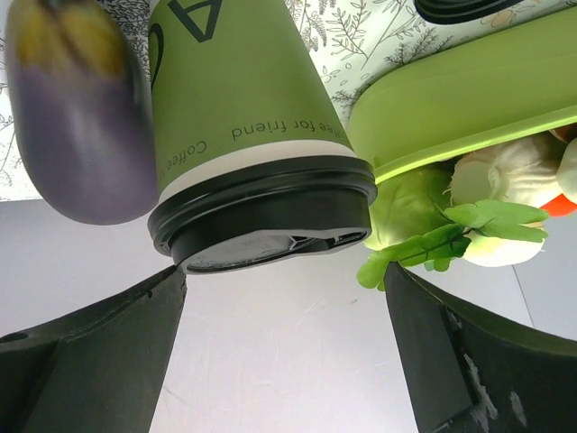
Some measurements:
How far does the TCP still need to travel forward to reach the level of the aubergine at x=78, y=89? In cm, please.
4.7
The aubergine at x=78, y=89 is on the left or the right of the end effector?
left
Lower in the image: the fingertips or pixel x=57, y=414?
pixel x=57, y=414
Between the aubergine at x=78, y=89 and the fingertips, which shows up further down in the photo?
the fingertips
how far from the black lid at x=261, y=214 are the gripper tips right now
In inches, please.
2.0
